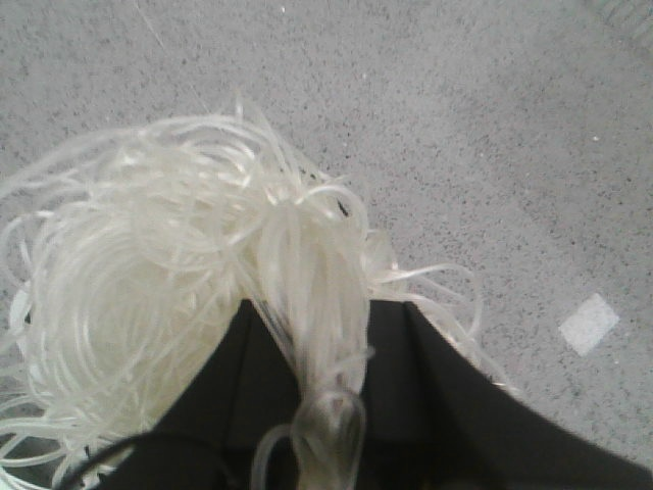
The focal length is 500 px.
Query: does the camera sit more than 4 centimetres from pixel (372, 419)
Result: Yes.
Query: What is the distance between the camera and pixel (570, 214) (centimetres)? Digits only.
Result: 33.0
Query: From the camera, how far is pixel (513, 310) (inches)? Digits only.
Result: 11.2
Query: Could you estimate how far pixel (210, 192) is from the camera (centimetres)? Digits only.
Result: 15.4
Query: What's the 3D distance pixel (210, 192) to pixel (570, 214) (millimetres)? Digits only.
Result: 263
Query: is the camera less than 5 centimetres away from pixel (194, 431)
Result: No.
